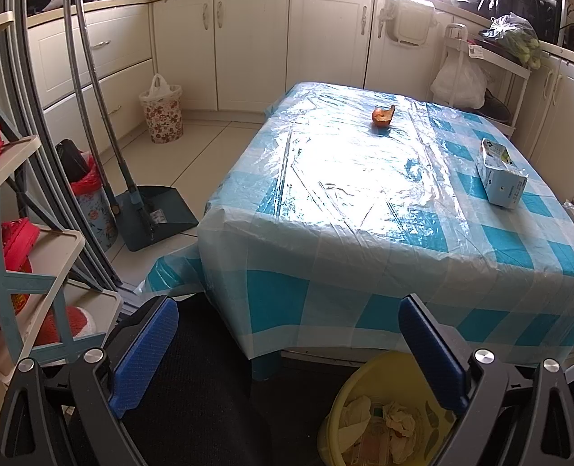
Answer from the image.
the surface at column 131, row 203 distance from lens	746 mm
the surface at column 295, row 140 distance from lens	340 mm
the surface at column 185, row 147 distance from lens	1227 mm
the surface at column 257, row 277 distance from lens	234 mm
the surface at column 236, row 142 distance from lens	1255 mm
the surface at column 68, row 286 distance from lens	436 mm
